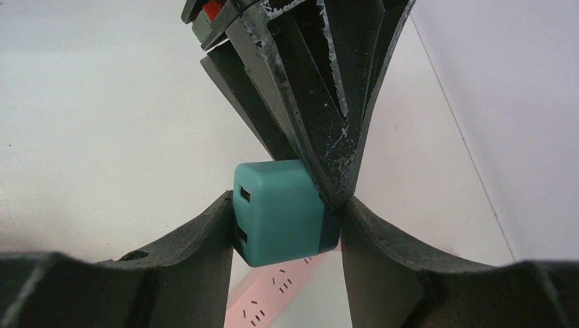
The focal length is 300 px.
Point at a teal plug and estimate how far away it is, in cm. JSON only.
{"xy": [288, 225], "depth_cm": 12.2}
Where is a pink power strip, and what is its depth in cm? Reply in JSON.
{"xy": [258, 300], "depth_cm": 29.4}
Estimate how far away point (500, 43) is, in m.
0.531
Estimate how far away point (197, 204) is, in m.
0.320
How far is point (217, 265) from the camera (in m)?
0.105
